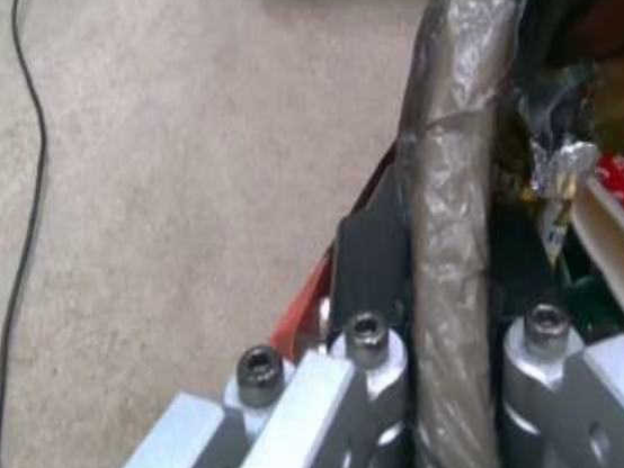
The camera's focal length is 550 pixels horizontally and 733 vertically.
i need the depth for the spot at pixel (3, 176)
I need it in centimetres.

It's 58.6 centimetres away.

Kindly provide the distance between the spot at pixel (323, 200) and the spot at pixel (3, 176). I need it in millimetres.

Estimated: 333 millimetres.

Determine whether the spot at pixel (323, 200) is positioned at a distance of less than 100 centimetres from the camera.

yes

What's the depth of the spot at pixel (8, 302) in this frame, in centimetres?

Close to 51.0 centimetres.

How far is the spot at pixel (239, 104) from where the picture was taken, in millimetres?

Close to 572 millimetres.

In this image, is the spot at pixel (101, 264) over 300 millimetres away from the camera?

yes

